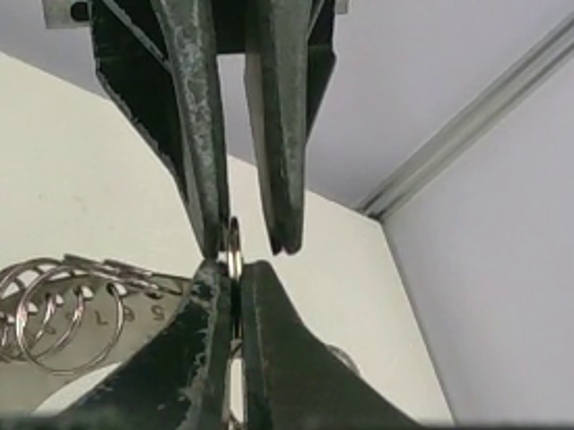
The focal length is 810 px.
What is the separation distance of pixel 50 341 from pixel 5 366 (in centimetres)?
1.3

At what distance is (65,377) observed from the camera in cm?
16.7

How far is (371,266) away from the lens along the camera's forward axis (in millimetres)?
966

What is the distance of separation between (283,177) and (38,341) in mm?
64

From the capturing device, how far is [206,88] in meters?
0.145

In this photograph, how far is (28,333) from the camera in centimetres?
16.6

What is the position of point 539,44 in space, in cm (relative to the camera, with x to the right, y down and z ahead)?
(29.6, -20.1, 95.9)

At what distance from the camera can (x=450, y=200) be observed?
3.334 ft

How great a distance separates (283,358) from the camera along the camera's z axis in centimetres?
9.8

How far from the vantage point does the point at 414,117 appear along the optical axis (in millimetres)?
1011

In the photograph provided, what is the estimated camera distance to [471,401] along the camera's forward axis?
0.898m

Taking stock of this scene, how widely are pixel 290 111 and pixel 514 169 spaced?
2.789 feet

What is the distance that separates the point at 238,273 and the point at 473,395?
811 mm

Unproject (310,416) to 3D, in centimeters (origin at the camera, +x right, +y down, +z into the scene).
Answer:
(0.2, 2.0, 8.1)

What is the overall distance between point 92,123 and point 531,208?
49.1cm

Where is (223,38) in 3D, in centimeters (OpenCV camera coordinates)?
(-1.6, -4.5, 20.5)

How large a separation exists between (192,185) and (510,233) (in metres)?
0.827

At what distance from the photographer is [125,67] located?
0.186 metres
